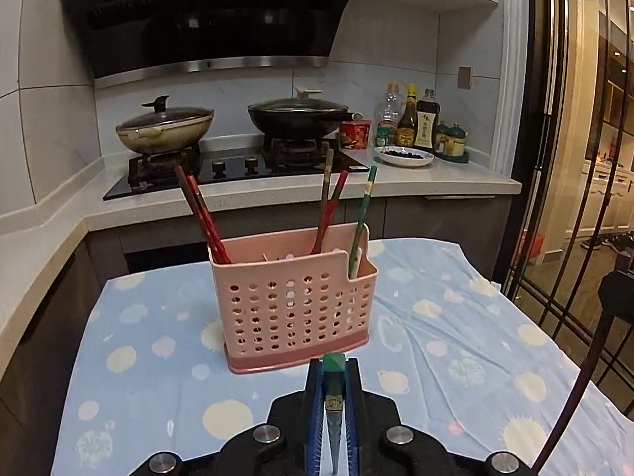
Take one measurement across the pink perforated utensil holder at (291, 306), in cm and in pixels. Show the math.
True size: about 18.0 cm
Opposite edges: (219, 309), (375, 284)
Size in the image = sqrt((375 - 219)^2 + (309 - 284)^2) = 158 px
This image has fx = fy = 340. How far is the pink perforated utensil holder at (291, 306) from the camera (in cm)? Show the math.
Distance from the camera = focal length * true size / size in the image = 340 * 18.0 / 158 = 38.7 cm
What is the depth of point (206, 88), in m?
1.078
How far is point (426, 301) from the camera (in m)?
0.530
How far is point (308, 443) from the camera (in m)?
0.078
